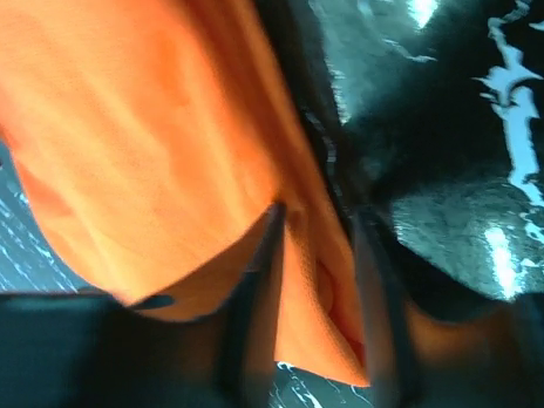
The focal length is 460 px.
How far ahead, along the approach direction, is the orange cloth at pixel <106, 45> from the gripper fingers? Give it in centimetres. 2.3
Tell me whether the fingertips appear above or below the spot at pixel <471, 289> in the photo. above
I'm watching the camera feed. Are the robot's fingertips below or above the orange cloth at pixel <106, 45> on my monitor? below
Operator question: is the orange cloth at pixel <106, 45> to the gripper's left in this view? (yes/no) yes
